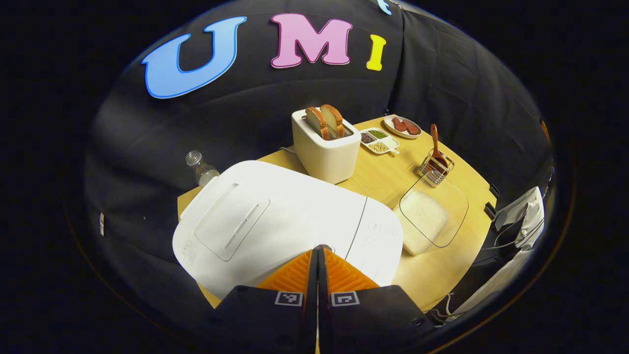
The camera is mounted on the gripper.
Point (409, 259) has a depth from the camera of 28 centimeters.
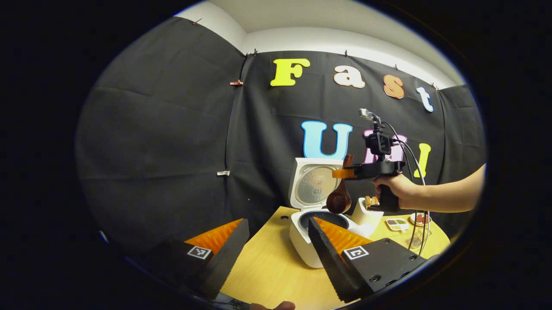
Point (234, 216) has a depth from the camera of 94 centimeters.
